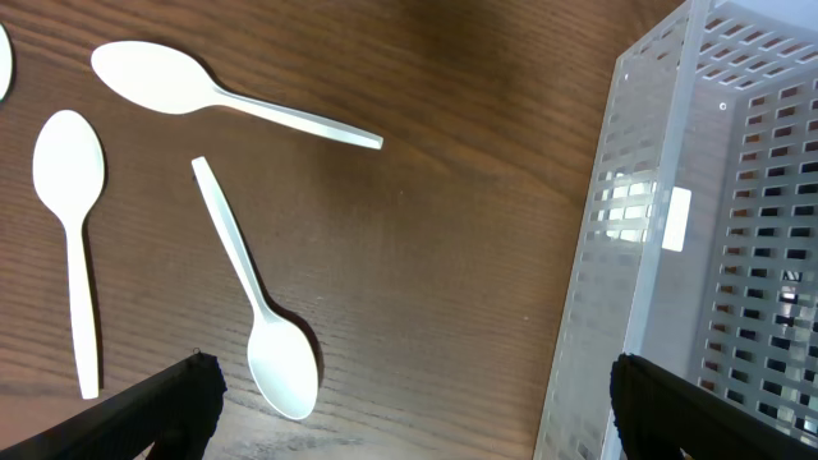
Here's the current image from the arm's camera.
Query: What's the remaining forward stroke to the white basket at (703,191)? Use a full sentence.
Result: The white basket at (703,191) lies ahead of the gripper tips, along the gripper axis, by 214 mm.
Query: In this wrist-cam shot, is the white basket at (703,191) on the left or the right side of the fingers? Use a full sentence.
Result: Relative to my fingers, the white basket at (703,191) is on my right.
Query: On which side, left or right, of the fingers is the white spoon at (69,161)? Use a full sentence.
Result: Aligning the TCP with the white spoon at (69,161) requires a shift to the left.
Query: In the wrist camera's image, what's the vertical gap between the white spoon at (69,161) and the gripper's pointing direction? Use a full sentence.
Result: To line the gripper up with the white spoon at (69,161) in its own frame, it must move 2 mm up.
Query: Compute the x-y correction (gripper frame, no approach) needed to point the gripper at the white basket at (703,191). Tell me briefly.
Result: Move the gripper 215 mm right and 34 mm down.
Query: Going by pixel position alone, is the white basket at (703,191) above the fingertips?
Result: Yes.
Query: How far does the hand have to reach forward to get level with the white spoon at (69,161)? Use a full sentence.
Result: Measured along the approach axis, the fingertips are short of the white spoon at (69,161) by 166 mm.
